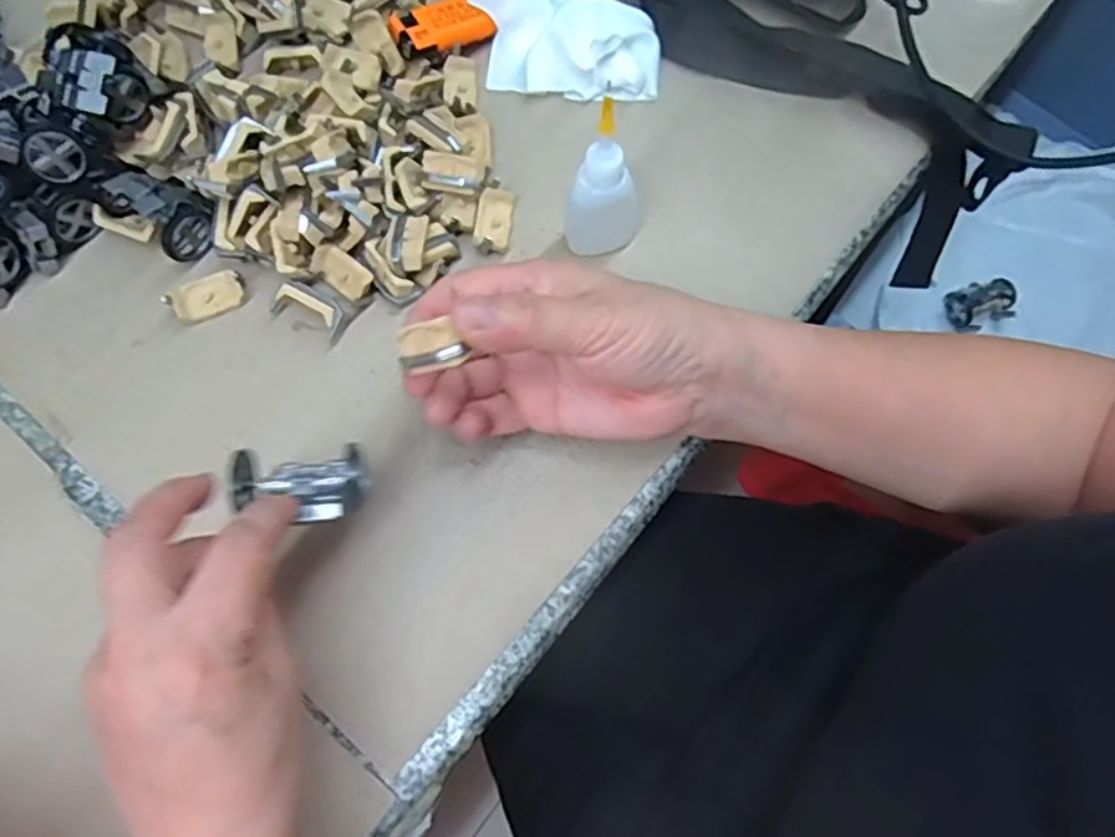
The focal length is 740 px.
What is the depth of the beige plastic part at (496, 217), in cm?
37.1
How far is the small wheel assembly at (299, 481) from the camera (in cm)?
29.0
